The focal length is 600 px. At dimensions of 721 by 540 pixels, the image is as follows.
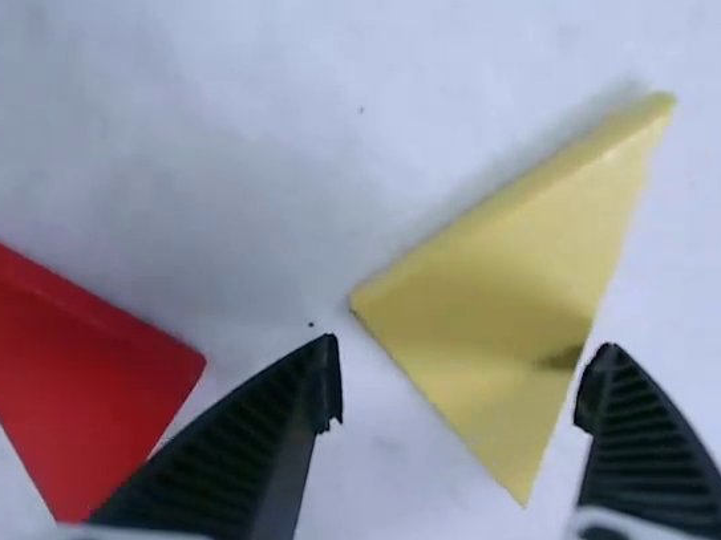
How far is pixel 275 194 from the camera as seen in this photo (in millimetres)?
120

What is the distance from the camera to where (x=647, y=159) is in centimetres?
11.0

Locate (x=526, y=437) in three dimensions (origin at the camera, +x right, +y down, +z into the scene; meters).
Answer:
(0.039, 0.039, 0.140)

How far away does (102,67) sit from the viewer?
0.112 m

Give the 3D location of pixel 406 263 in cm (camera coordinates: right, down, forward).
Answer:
(1.0, -0.1, 12.3)

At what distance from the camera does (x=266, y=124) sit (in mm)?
114

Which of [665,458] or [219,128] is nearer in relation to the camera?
[665,458]

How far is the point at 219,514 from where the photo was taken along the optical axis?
0.275 feet

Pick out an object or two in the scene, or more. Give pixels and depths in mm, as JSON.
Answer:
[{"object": "yellow triangle", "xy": [511, 301], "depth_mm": 124}]

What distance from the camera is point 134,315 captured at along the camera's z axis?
0.134 meters

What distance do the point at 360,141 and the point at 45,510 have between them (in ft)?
0.429

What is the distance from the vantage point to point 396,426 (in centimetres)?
14.2

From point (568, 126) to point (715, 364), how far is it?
63 mm

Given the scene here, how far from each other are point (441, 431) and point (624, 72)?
8.6cm

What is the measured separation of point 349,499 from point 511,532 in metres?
0.042

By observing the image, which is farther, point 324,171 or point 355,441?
point 355,441

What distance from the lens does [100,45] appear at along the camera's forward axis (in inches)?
4.36

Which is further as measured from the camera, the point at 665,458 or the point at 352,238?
the point at 352,238
